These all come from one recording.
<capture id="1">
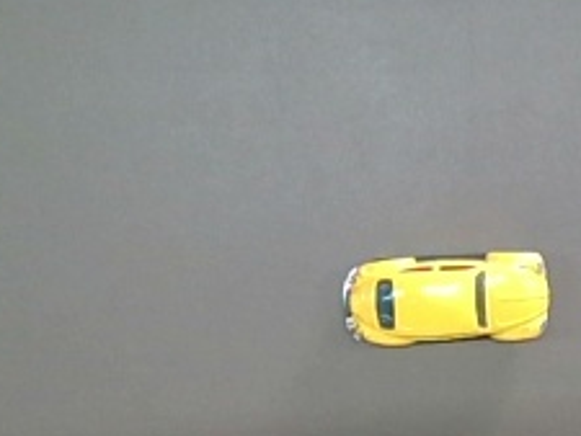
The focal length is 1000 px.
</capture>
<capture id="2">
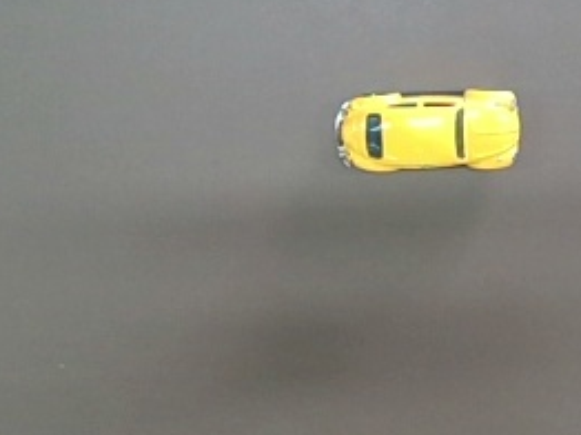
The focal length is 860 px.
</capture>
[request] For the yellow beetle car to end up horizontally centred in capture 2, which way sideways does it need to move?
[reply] Left
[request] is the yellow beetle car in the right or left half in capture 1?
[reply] Right
